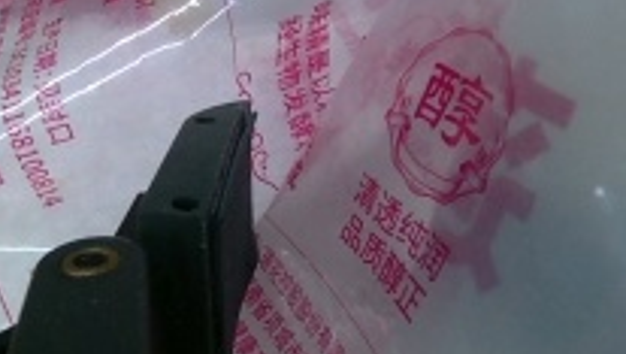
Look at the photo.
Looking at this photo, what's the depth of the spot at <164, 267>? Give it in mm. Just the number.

75

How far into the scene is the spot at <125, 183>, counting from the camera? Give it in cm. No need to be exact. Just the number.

13

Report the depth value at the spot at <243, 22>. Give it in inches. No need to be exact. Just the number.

5

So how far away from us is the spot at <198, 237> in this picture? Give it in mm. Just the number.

74

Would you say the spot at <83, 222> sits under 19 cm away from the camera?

yep

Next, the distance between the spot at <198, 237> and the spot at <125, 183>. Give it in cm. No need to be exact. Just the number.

6

